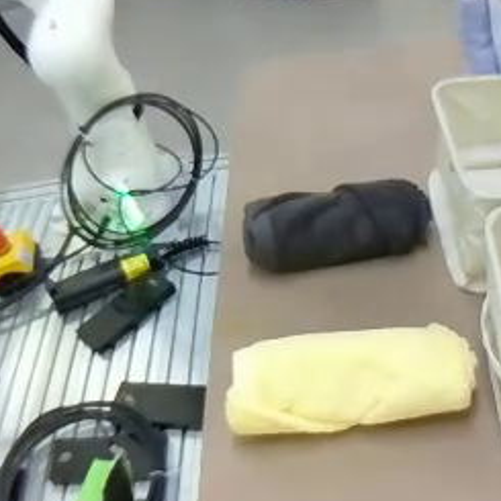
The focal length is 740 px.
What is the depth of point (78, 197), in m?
1.112
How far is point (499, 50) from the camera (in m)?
0.960
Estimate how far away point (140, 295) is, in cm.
104.2
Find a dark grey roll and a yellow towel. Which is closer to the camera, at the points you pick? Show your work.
Dark grey roll: at (358, 221), depth ≈ 81.1 cm
Yellow towel: at (324, 381), depth ≈ 65.8 cm
Compare the depths: 65.8 < 81.1
Closer to the camera: yellow towel
